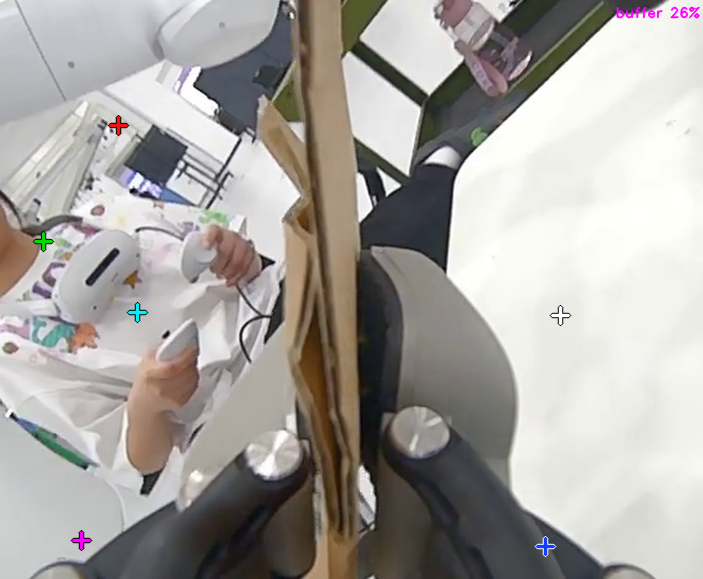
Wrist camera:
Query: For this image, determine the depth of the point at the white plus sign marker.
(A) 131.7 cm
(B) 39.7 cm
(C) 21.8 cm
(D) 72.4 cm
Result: B
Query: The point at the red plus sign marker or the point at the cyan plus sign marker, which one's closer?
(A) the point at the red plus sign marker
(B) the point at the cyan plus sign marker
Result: B
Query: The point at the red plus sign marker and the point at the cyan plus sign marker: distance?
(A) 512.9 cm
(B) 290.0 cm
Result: A
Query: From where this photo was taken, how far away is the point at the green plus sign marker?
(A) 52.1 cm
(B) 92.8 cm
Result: B
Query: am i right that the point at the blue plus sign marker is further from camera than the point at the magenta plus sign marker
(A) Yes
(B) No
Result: B
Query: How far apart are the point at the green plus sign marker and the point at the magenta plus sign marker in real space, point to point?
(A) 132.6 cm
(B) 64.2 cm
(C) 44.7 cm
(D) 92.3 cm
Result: B
